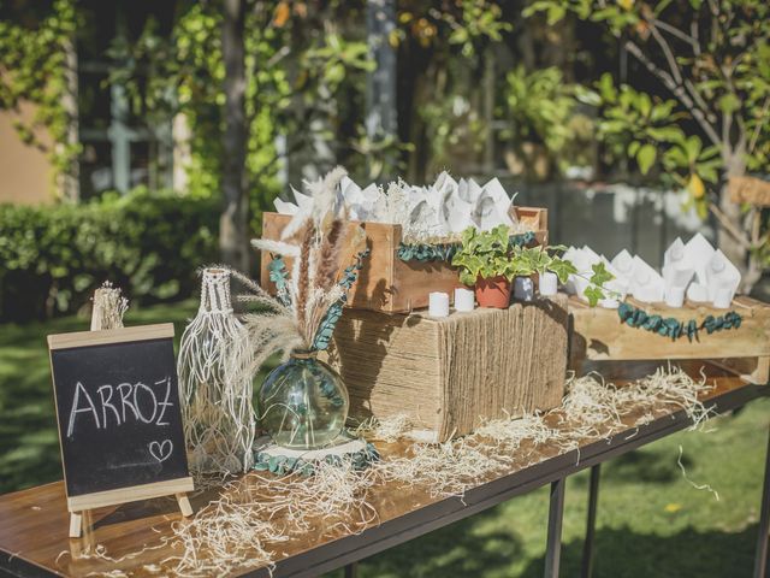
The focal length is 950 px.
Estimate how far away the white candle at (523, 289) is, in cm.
236.9
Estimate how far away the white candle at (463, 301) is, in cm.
223.4
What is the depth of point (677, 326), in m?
2.721
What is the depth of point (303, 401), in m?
1.985
